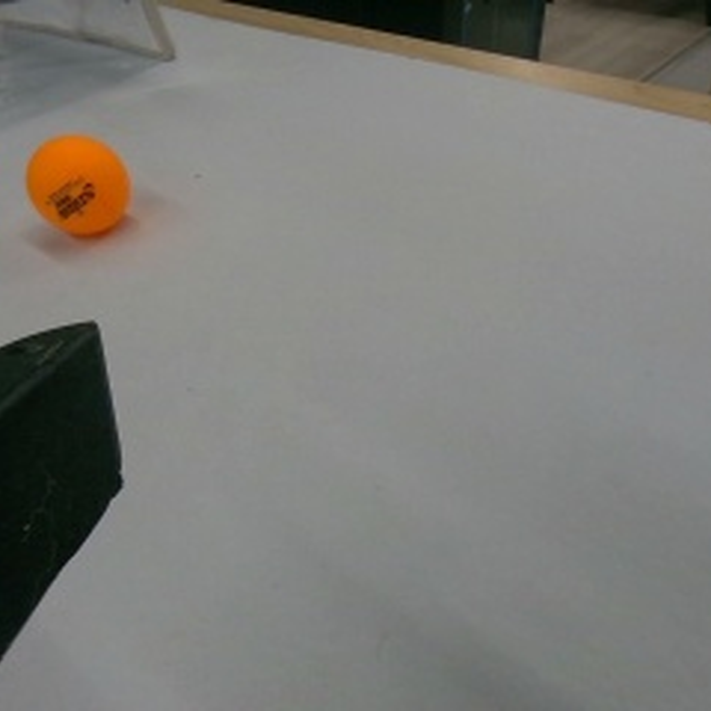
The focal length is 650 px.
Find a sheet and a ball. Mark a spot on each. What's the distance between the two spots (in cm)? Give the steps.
Sheet: pixel (472, 368), depth ≈ 21.2 cm
Ball: pixel (78, 185), depth ≈ 25.3 cm
Gap in the image plane ≈ 16.6 cm
Depth gap = 25.3 - 21.2 = 4.1 cm
Distance = √(gap in the image plane² + depth gap²) = √(16.6² + 4.1²) = 17.1 cm
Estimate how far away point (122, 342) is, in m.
0.225
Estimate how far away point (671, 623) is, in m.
0.147
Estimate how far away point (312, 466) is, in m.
0.183
